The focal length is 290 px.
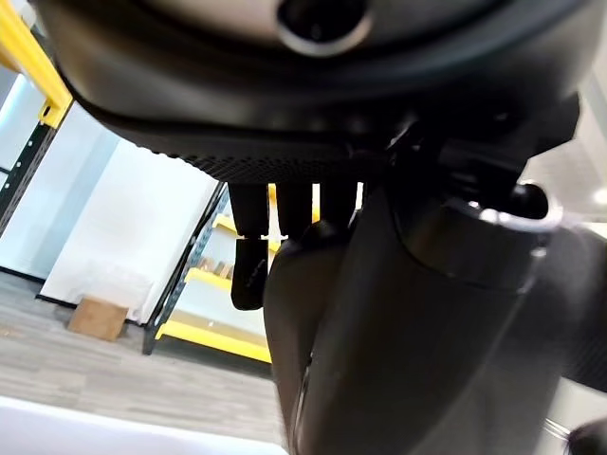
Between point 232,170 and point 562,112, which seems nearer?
point 562,112

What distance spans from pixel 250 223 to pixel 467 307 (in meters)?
0.099

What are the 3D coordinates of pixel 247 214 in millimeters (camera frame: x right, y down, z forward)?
(-33, -12, 131)

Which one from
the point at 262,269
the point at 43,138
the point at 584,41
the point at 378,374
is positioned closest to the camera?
the point at 584,41

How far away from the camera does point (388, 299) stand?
68mm

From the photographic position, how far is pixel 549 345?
0.258 ft

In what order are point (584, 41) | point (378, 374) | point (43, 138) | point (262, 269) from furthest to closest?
point (43, 138) > point (262, 269) > point (378, 374) > point (584, 41)

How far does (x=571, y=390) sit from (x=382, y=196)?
102 millimetres

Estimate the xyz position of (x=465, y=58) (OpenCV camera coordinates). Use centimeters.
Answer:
(2.3, -2.8, 4.4)

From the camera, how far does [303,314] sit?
0.102 m

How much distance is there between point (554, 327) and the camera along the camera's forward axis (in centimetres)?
7.8

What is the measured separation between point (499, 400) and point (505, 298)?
0.041m

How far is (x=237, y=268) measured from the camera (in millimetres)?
130

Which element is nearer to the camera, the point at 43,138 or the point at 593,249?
the point at 593,249

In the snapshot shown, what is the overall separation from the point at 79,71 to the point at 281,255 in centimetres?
7.8

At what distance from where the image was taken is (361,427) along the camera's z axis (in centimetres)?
8.3

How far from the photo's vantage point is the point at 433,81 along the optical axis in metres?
0.046

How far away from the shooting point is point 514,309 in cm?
6.3

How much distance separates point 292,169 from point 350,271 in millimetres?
35

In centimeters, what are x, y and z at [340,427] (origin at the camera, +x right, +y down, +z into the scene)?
(0.7, 5.6, 8.6)

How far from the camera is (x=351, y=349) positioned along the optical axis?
7.7 cm

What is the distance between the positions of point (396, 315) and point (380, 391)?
2.4cm
